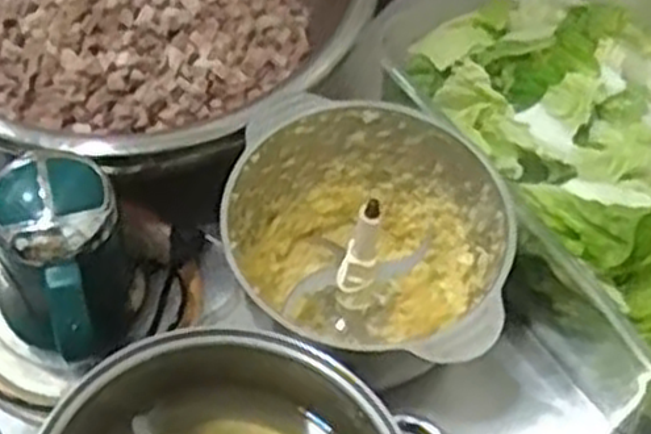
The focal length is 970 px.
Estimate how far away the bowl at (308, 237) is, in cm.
69.0
